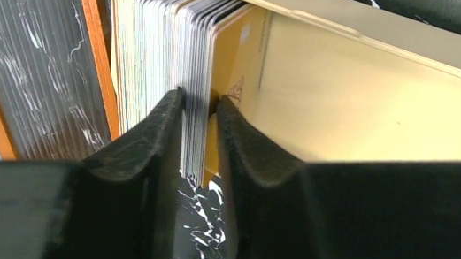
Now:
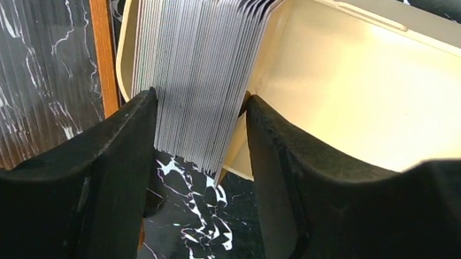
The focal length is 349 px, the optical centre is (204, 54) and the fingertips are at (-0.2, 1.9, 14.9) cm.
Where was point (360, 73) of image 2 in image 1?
[339, 79]
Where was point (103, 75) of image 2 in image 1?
[103, 81]
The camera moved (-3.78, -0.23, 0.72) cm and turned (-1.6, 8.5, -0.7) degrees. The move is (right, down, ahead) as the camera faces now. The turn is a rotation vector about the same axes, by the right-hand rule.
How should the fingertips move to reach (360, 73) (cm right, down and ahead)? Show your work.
Match in image 1: (339, 79)
Lens distortion: small
Corrected for the turn = (339, 79) rotated by (1.6, -8.5, 0.7) degrees = (282, 70)
Parallax in x = 282 − 360 = -78 px
Pixels from centre = 282 − 204 = 78 px
Depth = (focal length × move right − pixels from centre × move ahead) ÷ parallax = (349 × (-3.78) − 78 × 0.72) ÷ (-78) = (-1319.22 − 56.16) ÷ (-78) = -1375.38 ÷ (-78) = 17.6 cm
Right of the camera = (x − centre x) × depth ÷ focal length = (360 − 204) × 17.6 ÷ 349 = 7.9 cm
Down from the camera = (y − centre y) × depth ÷ focal length = (73 − 54) × 17.6 ÷ 349 = 1.0 cm
From the fingertips = (right, down, depth) − fingertips = (7.9, 1.0, 17.6) − (-0.2, 1.9, 14.9) = (8.1, -0.9, 2.7) cm
Would the fingertips close on that exact spot? no
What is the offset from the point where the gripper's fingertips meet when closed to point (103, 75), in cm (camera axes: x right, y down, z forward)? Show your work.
Match in image 1: (103, 81)
Lens distortion: small
Corrected for the turn = (103, 81) rotated by (1.6, -8.5, 0.7) degrees = (44, 71)
Parallax in x = 44 − 103 = -59 px
Pixels from centre = 44 − 204 = -160 px
Depth = (focal length × move right − pixels from centre × move ahead) ÷ parallax = (349 × (-3.78) − (-160) × 0.72) ÷ (-59) = (-1319.22 − (-115.2)) ÷ (-59) = -1204.02 ÷ (-59) = 20.4 cm
Right of the camera = (x − centre x) × depth ÷ focal length = (103 − 204) × 20.4 ÷ 349 = -5.9 cm
Down from the camera = (y − centre y) × depth ÷ focal length = (75 − 54) × 20.4 ÷ 349 = 1.2 cm
From the fingertips = (right, down, depth) − fingertips = (-5.9, 1.2, 20.4) − (-0.2, 1.9, 14.9) = (-5.7, -0.7, 5.5) cm
Would the fingertips close on that exact spot? no
